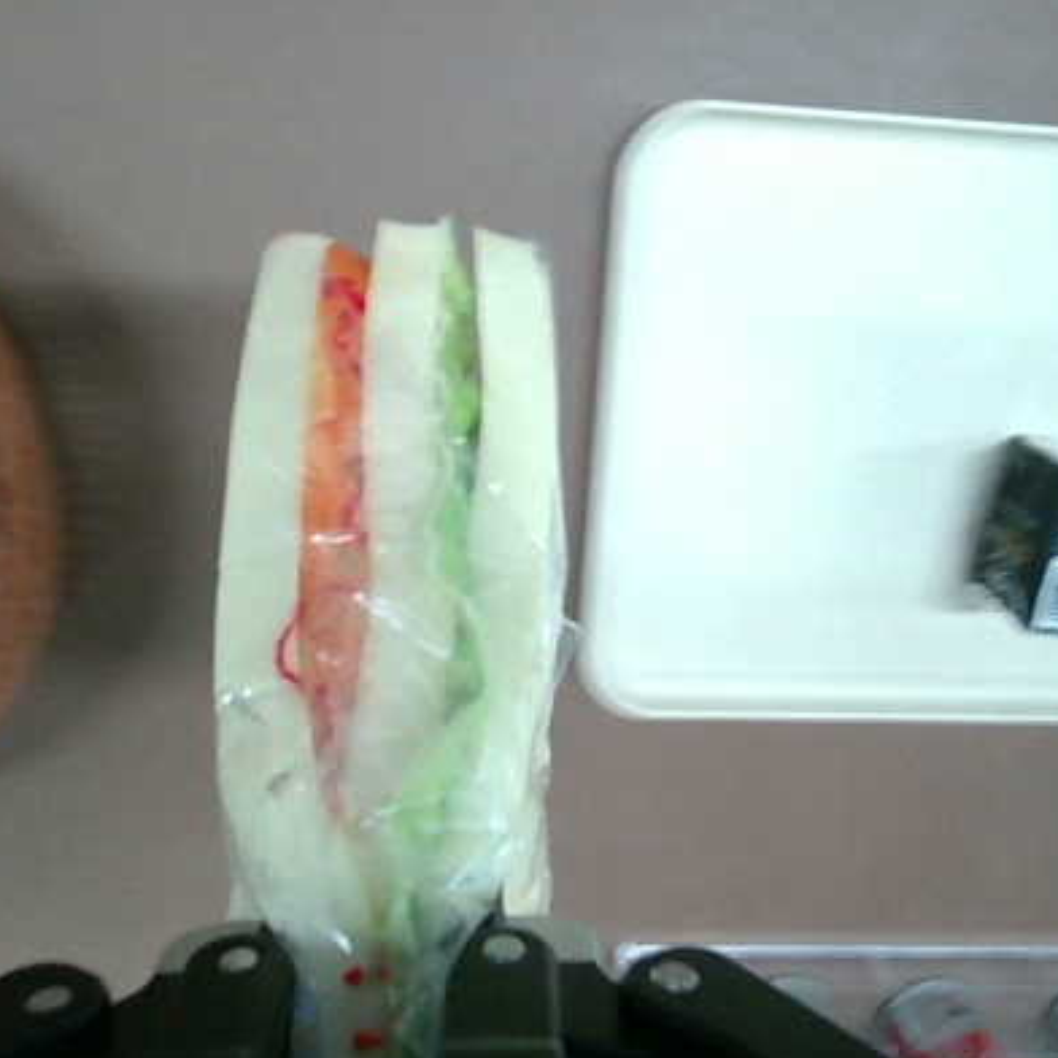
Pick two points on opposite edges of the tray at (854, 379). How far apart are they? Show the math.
Actual size ≈ 27.1 cm
Edges: (985, 721), (1000, 125)
Size in pixels = √((1000 - 985)² + (721 - 125)²) = 596 px
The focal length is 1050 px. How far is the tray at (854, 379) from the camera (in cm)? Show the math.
Depth = focal length · actual size / size in pixels = 1050 · 27.1 / 596 = 47.7 cm
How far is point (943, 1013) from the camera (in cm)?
54.8
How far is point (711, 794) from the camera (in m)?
0.512
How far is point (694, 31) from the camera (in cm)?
40.5
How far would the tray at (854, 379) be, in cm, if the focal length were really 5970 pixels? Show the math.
Depth = focal length · actual size / size in pixels = 5970 · 27.1 / 596 = 271.5 cm
